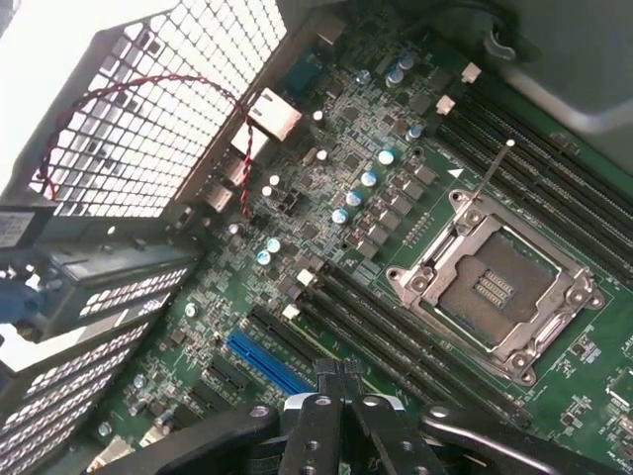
Work out how far the spot at pixel column 224, row 74 is from the spot at pixel column 392, row 91. I need it in millimetres.
100 millimetres
Work out how far the spot at pixel column 262, row 43 is from the spot at pixel column 577, row 116. I need it in millimetres.
165 millimetres
Work out how far the spot at pixel column 530, row 345 is from the spot at pixel column 43, row 375. I need it in millimetres.
236 millimetres
What is the distance between the camera and the spot at pixel column 224, row 74? I need it in millimetres.
164 millimetres
Looking at this photo, what's the depth of the spot at pixel column 530, row 345? I need it in millimetres.
215 millimetres
Range to the spot at pixel column 43, row 375? I need it in millimetres.
153 millimetres
How far away does the spot at pixel column 262, row 43 sit from the point where this was shot? I need it in millimetres.
174 millimetres
